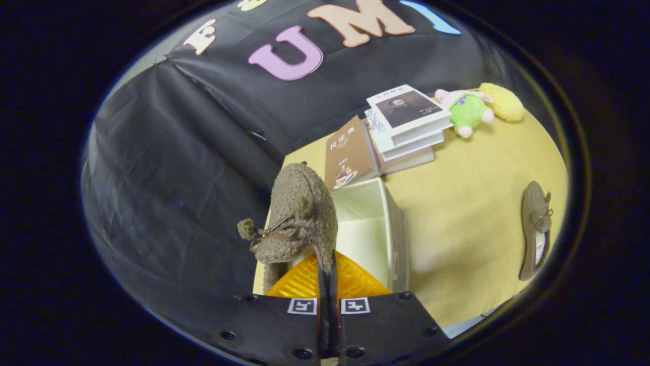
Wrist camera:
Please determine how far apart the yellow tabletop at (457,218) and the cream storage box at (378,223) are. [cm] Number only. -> 17.7
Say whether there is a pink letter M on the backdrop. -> Yes, there is.
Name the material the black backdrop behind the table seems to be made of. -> Fabric or cloth
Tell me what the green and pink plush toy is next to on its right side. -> The plush toy is next to a yellow object.
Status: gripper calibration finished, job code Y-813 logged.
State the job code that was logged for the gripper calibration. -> The logged job code is Y-813.
